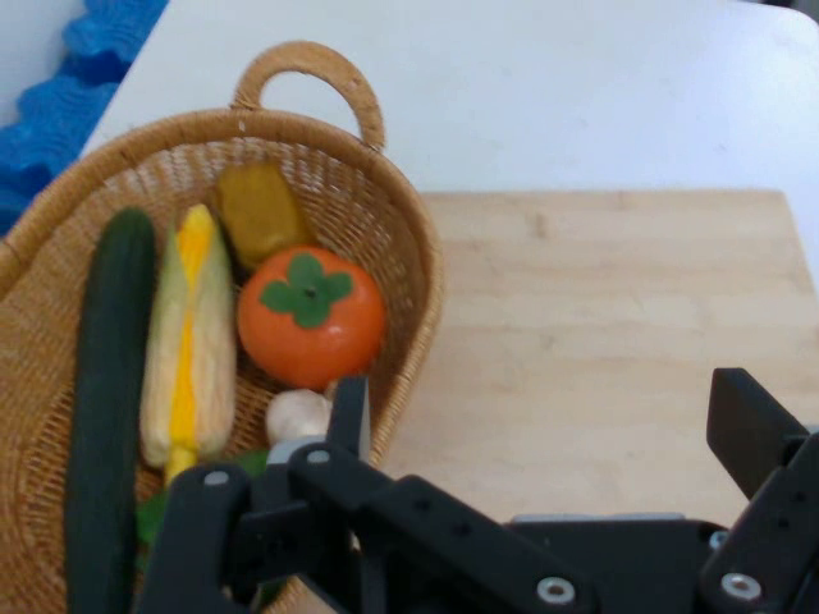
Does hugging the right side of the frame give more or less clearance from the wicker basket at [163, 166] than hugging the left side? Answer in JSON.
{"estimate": "more"}

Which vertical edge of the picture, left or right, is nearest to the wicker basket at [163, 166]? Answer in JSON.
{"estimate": "left"}

